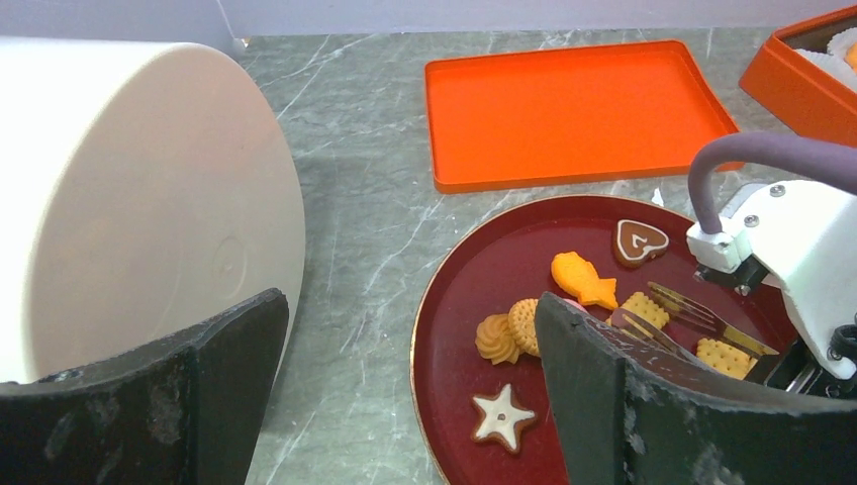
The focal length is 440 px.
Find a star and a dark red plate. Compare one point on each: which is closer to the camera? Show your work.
Star: pixel (504, 419), depth ≈ 31.2 cm
Dark red plate: pixel (492, 273), depth ≈ 38.8 cm
Depths: 31.2 < 38.8
Closer: star
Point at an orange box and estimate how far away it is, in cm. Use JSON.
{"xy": [792, 88], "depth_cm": 44.5}
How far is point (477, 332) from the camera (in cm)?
35.2
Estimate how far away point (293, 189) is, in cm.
34.2
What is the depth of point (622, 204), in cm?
39.7
